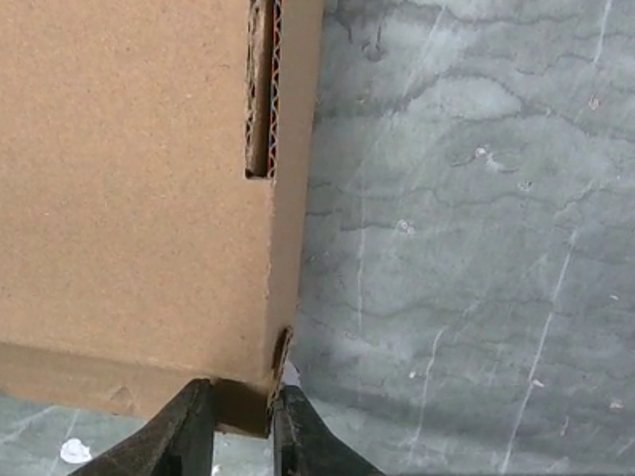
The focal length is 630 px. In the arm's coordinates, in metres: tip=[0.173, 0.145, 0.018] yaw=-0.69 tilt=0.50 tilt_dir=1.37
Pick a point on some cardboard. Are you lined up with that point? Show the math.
Cardboard: pixel (26, 156)
Going straight down, the gripper lands at: (253, 390)
Offset right in the image ≈ -0.050 m
Offset up in the image ≈ 0.054 m
Image right, in the arm's axes = (cos(yaw), sin(yaw)) = (cos(-0.69), sin(-0.69)) = (0.771, -0.637)
Image up, in the arm's axes = (-sin(yaw), cos(yaw)) = (0.637, 0.771)
Move = offset right × image right + offset up × image up = -0.050 × (0.771, -0.637) + 0.054 × (0.637, 0.771) = (-0.004, 0.073) m
Target = tip + move = (0.173, 0.145) + (-0.004, 0.073) = (0.169, 0.218) m
Length of the move = √((-0.004)² + 0.073²) = 0.073 m
Lined up (within 0.02 m)? 0.073 ≥ 0.02, so no
